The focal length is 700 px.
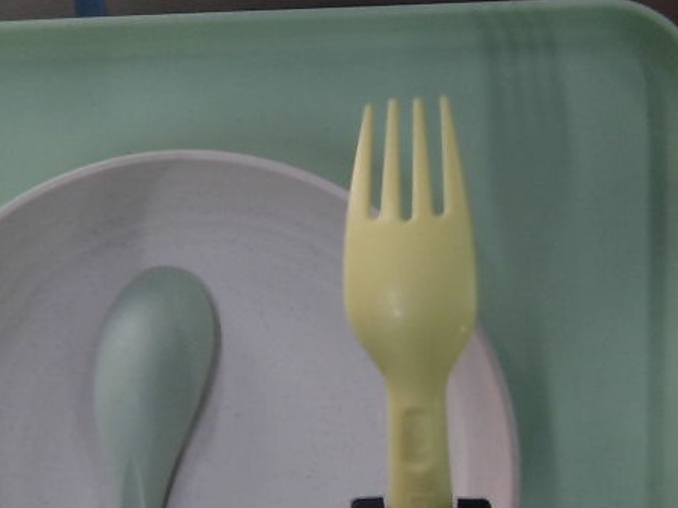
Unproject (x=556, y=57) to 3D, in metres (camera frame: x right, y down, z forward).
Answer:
(0.072, -0.064, 0.230)

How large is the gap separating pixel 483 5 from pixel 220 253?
117 mm

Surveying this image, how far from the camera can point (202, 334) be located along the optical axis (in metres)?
0.223

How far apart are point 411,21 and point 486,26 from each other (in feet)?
0.081

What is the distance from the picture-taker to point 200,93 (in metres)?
0.236

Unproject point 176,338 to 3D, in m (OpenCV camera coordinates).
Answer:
(-0.051, 0.027, 0.219)

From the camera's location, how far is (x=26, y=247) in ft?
0.718

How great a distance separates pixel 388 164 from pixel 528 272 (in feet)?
0.261

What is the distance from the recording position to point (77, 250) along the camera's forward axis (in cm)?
22.7

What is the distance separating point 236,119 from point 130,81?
0.122 feet

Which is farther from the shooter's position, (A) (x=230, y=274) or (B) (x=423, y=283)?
(A) (x=230, y=274)

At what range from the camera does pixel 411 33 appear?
0.762 feet

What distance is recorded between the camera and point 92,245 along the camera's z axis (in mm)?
227

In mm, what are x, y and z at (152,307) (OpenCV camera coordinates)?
(-59, 17, 222)

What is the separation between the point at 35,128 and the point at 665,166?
20.9cm

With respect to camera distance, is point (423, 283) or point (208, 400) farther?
point (208, 400)

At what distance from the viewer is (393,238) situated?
0.158 metres

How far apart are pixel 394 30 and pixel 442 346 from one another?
124 mm

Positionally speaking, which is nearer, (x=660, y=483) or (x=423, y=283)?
(x=423, y=283)

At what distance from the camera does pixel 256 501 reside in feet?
0.753

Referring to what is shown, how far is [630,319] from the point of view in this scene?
228 mm
